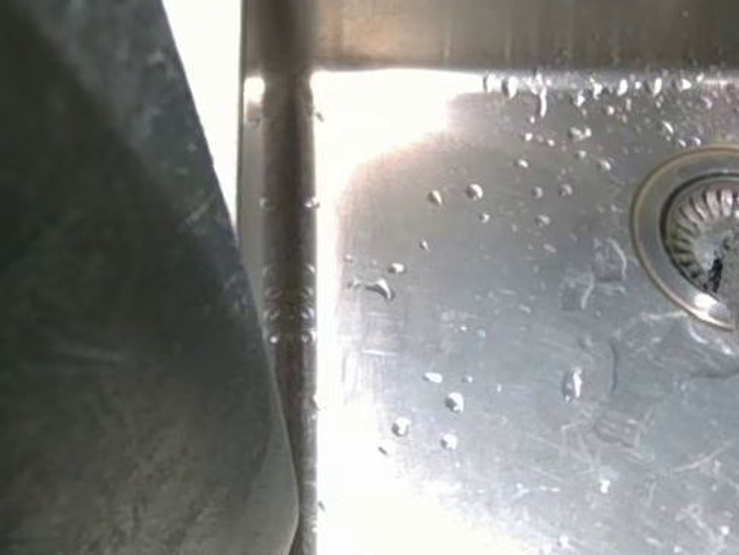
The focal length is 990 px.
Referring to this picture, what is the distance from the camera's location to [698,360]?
1.618ft

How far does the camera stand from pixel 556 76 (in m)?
0.56

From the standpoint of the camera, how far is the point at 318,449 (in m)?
0.46

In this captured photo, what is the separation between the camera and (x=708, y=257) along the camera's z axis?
523 millimetres

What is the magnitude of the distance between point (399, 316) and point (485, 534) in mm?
113

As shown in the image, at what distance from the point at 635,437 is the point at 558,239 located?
0.11m

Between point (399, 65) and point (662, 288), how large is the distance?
0.18 meters

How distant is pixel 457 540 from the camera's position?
441 millimetres

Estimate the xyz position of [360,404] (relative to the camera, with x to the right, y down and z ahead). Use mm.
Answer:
(-5, 60, 466)

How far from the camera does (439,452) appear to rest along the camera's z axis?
459 mm

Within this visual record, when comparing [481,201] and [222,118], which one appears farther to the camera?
[481,201]

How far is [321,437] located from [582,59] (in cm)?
25.4

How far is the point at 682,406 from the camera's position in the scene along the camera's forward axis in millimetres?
481

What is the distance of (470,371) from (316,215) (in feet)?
0.37

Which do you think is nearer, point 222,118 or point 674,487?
point 222,118

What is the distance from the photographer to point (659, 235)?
52.4 centimetres

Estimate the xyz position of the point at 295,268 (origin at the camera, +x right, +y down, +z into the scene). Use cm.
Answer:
(-3.8, -0.4, 49.3)

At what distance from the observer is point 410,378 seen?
0.47 meters

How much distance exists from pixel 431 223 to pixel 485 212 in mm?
30

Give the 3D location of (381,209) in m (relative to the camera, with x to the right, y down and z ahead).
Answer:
(0.005, -0.035, 0.514)
